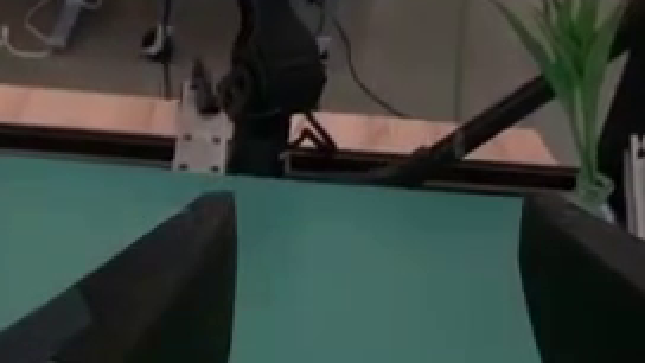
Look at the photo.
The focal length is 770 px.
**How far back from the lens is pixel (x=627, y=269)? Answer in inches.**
3.2 in

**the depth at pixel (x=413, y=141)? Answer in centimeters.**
88.4 cm

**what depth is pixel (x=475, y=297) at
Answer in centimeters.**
68.4 cm

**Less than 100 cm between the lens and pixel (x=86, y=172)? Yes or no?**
yes

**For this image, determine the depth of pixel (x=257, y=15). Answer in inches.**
27.1 in

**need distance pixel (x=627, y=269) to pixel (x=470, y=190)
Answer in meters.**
0.746 m

